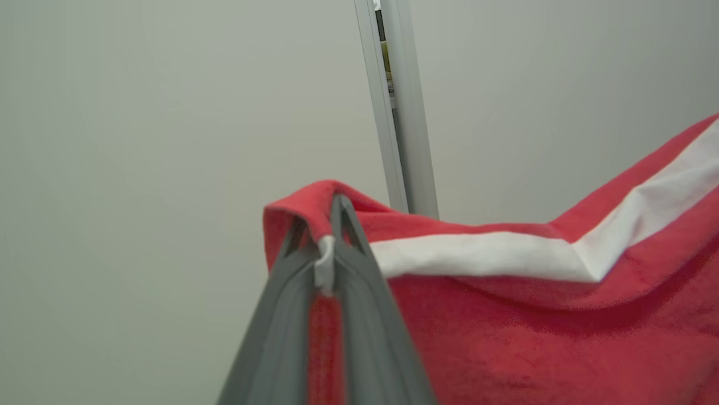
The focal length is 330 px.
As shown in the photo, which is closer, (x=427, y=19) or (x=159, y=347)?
(x=159, y=347)

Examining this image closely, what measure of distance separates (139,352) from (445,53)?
593 millimetres

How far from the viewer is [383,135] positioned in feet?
1.54

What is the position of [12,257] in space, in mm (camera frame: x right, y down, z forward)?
(-410, 67, 336)

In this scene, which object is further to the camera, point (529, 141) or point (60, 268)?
point (529, 141)

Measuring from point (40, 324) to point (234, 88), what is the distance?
1.234 feet

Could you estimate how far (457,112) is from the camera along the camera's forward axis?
1.655 feet

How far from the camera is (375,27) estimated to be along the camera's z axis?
44.1 cm

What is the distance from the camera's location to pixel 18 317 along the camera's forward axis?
345 millimetres

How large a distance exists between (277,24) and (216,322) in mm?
403

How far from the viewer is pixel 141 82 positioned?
35.6 centimetres

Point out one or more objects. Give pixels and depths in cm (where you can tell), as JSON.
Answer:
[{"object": "pale wall", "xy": [108, 120], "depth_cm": 35.0}, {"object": "garment", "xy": [538, 339]}]

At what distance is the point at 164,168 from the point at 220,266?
0.14 metres

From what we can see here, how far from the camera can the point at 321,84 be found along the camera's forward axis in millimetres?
427

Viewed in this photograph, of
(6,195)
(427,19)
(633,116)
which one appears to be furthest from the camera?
(633,116)

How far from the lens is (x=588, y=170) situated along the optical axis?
61.0 centimetres

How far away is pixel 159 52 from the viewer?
0.36 metres

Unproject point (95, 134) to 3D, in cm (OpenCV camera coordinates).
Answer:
(-31.4, -8.1, 34.8)
